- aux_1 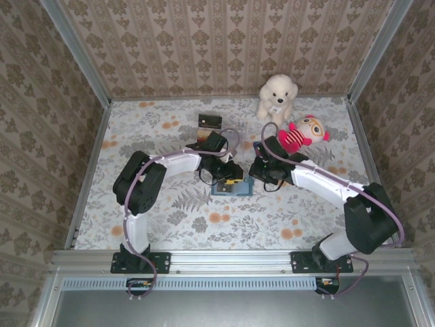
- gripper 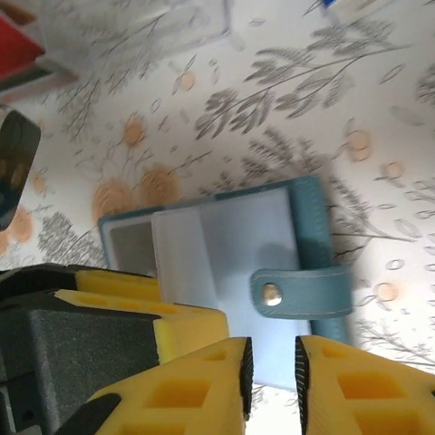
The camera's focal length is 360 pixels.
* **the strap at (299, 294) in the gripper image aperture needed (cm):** 2
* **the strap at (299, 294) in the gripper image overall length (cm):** 4
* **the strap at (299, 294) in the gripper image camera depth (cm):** 15
